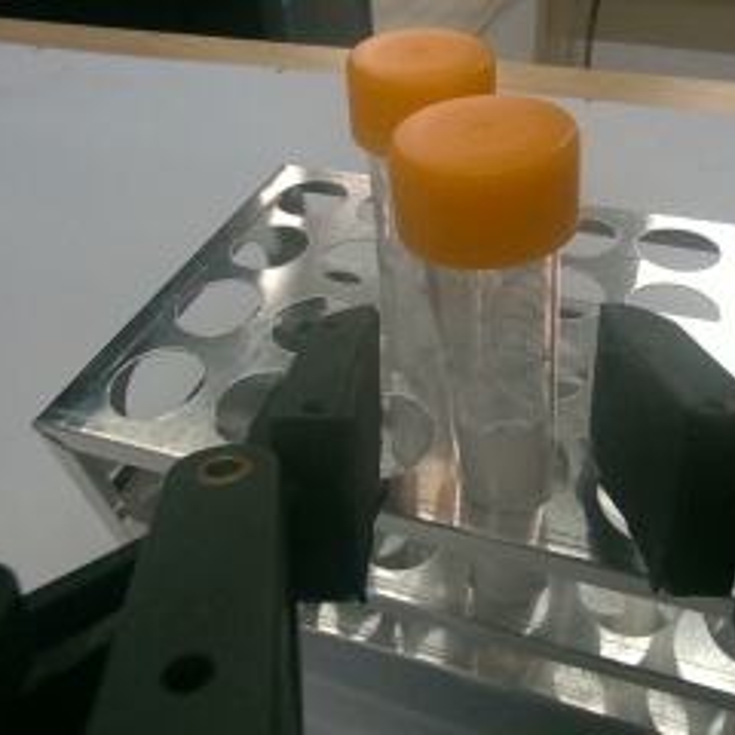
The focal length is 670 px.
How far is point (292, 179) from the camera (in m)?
0.182
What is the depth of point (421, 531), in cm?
9.5
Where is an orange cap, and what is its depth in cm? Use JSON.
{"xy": [414, 68], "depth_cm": 8.6}
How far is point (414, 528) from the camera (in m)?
0.095
